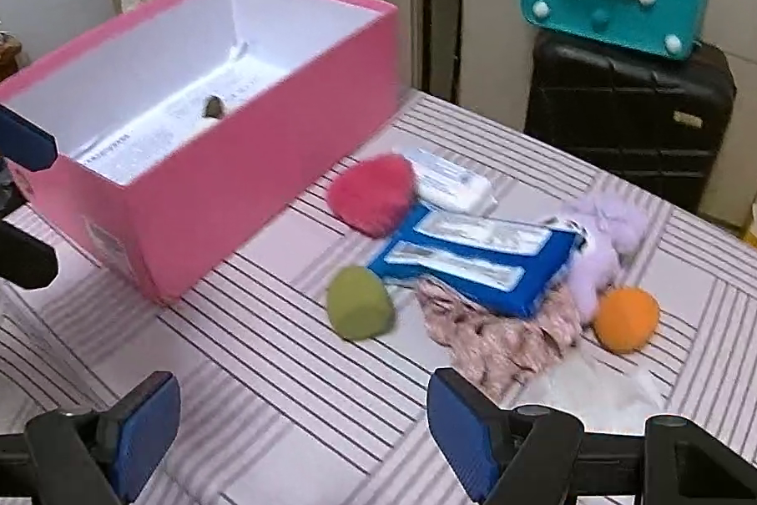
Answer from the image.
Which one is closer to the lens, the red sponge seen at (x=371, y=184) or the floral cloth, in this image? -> floral cloth
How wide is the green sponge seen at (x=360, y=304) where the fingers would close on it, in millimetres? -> 39
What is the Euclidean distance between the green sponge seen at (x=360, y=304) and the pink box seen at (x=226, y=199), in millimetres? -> 114
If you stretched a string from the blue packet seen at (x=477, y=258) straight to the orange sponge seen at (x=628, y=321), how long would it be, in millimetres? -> 102
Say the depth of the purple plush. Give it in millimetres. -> 369
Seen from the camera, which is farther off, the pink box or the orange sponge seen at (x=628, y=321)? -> pink box
